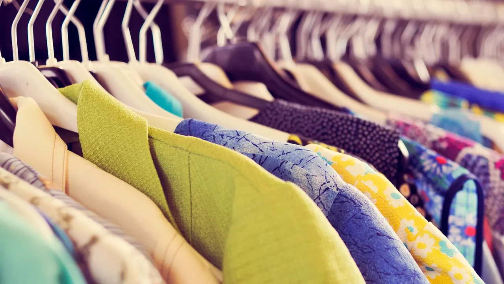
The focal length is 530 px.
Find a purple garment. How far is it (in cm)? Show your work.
Location: (337, 133)
Edges: (265, 107), (399, 155)
Span in pixels = √((399 − 265)² + (155 − 107)²) = 142 px
Physical span ≈ 19.0 cm
Depth = focal length × physical span ÷ span in pixels = 530 × 19.0 ÷ 142 = 70.9 cm
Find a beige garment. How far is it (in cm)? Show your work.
Location: (107, 197)
Edges: (12, 100), (220, 282)
Span in pixels = √((220 − 12)² + (282 − 100)²) = 276 px
Physical span ≈ 27.4 cm
Depth = focal length × physical span ÷ span in pixels = 530 × 27.4 ÷ 276 = 52.6 cm
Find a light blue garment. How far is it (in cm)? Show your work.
Location: (458, 124)
Edges: (434, 113), (482, 135)
Span in pixels = √((482 − 434)² + (135 − 113)²) = 53 px
Physical span ≈ 8.8 cm
Depth = focal length × physical span ÷ span in pixels = 530 × 8.8 ÷ 53 = 88.0 cm
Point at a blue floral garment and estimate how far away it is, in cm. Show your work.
Location: (450, 198)
Edges: (403, 137), (480, 270)
Span in pixels = √((480 − 403)² + (270 − 137)²) = 154 px
Physical span ≈ 20.2 cm
Depth = focal length × physical span ÷ span in pixels = 530 × 20.2 ÷ 154 = 69.5 cm
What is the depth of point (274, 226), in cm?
46.7
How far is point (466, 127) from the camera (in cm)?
86.8
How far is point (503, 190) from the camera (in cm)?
74.4
